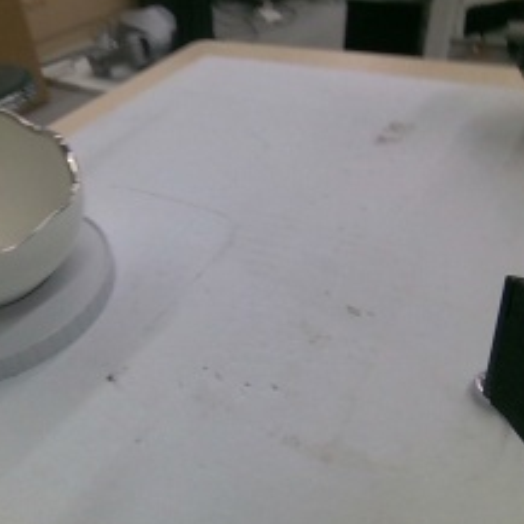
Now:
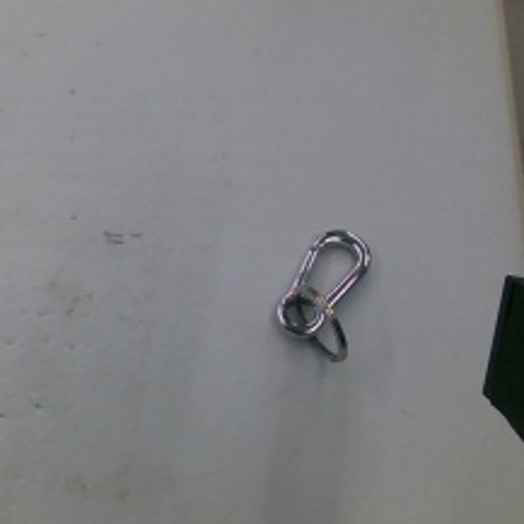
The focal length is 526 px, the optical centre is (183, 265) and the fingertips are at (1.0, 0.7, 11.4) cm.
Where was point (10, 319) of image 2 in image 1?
[269, 334]
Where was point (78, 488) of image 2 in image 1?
[293, 444]
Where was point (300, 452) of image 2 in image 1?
[478, 480]
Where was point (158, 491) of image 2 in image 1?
[354, 465]
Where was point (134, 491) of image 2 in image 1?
[335, 459]
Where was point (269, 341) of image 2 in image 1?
[463, 402]
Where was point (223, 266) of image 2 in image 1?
[434, 347]
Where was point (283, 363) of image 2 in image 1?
[474, 419]
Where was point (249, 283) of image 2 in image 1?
[454, 363]
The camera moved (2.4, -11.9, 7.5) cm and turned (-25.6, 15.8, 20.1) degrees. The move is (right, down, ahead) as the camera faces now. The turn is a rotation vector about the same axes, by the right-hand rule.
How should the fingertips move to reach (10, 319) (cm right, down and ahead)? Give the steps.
In image 1: (269, 334)
Lens distortion: small
Without the rotation = (269, 334) rotated by (25.6, -15.8, -20.1) degrees = (100, 87)
Shift in y = 87 - 319 = -232 px
Pixels from centre = 87 - 265 = -178 px
Depth = (focal length × move down - pixels from centre × move ahead) / shift = (526 × (-11.9) - (-178) × 7.5) / (-232) = (-6259.4 - (-1335)) / (-232) = -4924.4 / (-232) = 21.2 cm
Right of the camera = (x - centre x) × depth / focal length = (10 - 183) × 21.2 / 526 = -7.0 cm
Down from the camera = (y - centre y) × depth / focal length = (319 - 265) × 21.2 / 526 = 2.2 cm
From the fingertips = (right, down, depth) - fingertips = (-7.0, 2.2, 21.2) - (1.0, 0.7, 11.4) = (-8.0, 1.5, 9.8) cm
Between the fingers? no
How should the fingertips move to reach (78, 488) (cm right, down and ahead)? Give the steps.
In image 1: (293, 444)
Lens distortion: small
Without the rotation = (293, 444) rotated by (25.6, -15.8, -20.1) degrees = (157, 183)
Shift in y = 183 - 488 = -305 px
Pixels from centre = 183 - 265 = -82 px
Depth = (focal length × move down - pixels from centre × move ahead) / shift = (526 × (-11.9) - (-82) × 7.5) / (-305) = (-6259.4 - (-615)) / (-305) = -5644.4 / (-305) = 18.5 cm
Right of the camera = (x - centre x) × depth / focal length = (78 - 183) × 18.5 / 526 = -3.7 cm
Down from the camera = (y - centre y) × depth / focal length = (488 - 265) × 18.5 / 526 = 7.8 cm
From the fingertips = (right, down, depth) - fingertips = (-3.7, 7.8, 18.5) - (1.0, 0.7, 11.4) = (-4.7, 7.1, 7.1) cm
Between the fingers? no
